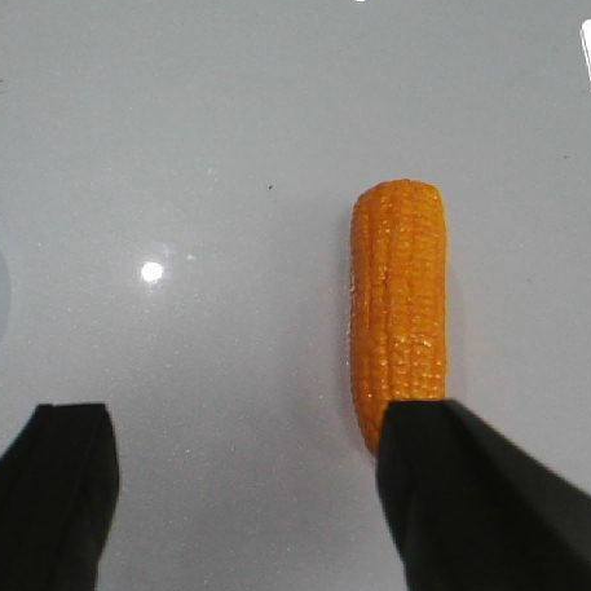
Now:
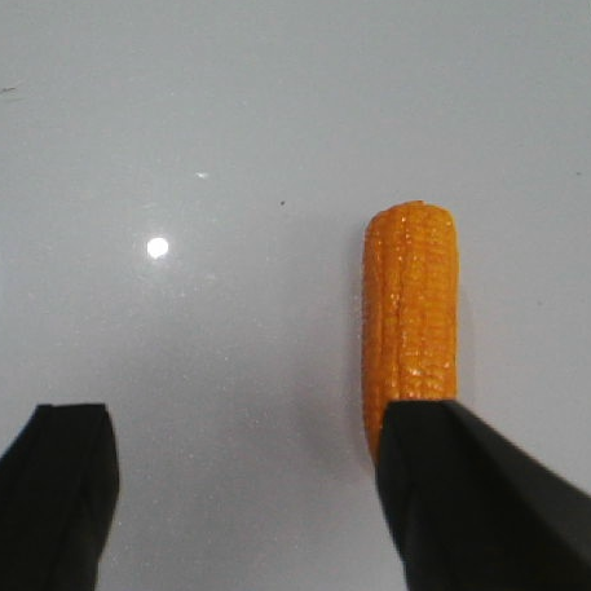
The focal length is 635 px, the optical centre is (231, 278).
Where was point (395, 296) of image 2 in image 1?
[382, 268]
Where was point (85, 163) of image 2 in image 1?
[74, 153]
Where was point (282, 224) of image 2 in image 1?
[271, 208]
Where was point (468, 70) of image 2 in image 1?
[452, 59]
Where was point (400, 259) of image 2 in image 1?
[387, 231]
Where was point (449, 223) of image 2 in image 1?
[436, 197]
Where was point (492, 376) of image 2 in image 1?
[482, 351]
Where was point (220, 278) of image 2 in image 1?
[209, 261]
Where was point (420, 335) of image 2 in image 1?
[409, 304]
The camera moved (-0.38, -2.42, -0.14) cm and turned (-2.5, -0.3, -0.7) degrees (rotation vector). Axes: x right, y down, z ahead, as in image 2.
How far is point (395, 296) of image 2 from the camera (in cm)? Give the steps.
In image 1: (382, 268)
Lens distortion: small
Without the rotation = (382, 268) rotated by (2.5, 0.3, 0.7) degrees = (386, 242)
Disparity in y = 242 - 296 = -54 px
Pixels from centre = 242 - 278 = -36 px
Depth = (focal length * move down - pixels from centre * move ahead) / disparity = (635 * (-2.42) - (-36) * (-0.14)) / (-54) = (-1536.7 - 5.04) / (-54) = -1541.74 / (-54) = 28.6 cm
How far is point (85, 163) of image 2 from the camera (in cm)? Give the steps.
In image 1: (74, 153)
Lens distortion: small
Without the rotation = (74, 153) rotated by (2.5, 0.3, 0.7) degrees = (78, 122)
Disparity in y = 122 - 163 = -41 px
Pixels from centre = 122 - 278 = -156 px
Depth = (focal length * move down - pixels from centre * move ahead) / disparity = (635 * (-2.42) - (-156) * (-0.14)) / (-41) = (-1536.7 - 21.84) / (-41) = -1558.54 / (-41) = 38.0 cm
